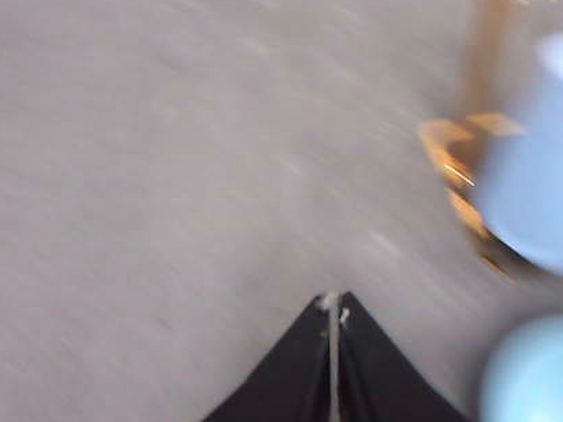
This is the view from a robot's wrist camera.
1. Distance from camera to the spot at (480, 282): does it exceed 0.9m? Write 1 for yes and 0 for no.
0
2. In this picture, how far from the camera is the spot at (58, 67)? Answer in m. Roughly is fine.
approx. 0.54m
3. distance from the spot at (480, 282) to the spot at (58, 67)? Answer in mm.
approx. 386mm
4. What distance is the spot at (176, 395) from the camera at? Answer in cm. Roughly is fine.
approx. 36cm
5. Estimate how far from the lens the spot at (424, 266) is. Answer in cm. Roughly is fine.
approx. 41cm
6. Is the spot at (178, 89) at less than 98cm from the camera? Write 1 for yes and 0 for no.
1
